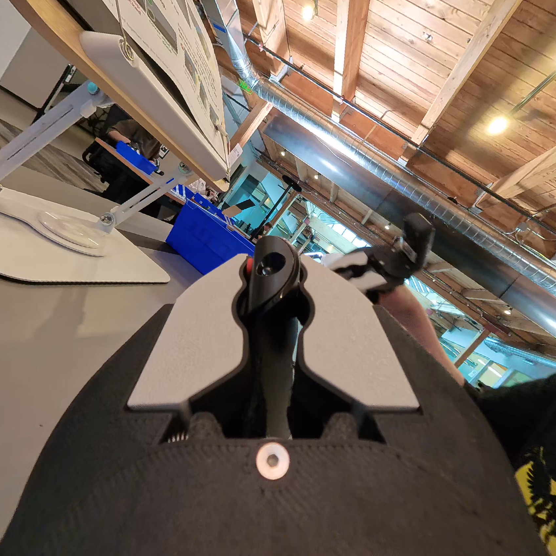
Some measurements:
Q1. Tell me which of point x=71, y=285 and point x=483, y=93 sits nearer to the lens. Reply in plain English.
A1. Between point x=71, y=285 and point x=483, y=93, the one closer to the camera is point x=71, y=285.

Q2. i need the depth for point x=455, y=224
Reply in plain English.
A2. The scene depth at point x=455, y=224 is 3.67 meters.

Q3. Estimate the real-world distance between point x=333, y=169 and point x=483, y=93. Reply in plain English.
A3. Going straight from point x=333, y=169 to point x=483, y=93 covers 2.08 meters.

